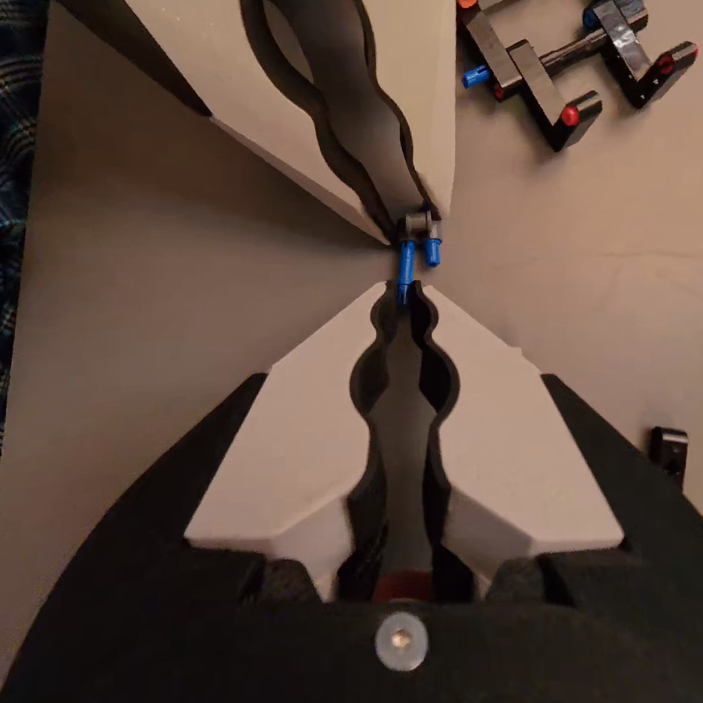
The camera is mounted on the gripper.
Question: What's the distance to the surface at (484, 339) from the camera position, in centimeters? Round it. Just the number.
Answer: 10

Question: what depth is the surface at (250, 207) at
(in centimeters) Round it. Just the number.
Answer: 16

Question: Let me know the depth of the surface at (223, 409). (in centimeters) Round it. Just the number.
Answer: 9

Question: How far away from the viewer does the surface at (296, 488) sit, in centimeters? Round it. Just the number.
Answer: 7

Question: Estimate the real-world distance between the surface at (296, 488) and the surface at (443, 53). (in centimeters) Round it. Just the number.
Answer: 10

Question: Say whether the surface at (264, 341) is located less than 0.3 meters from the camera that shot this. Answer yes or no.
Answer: Yes.

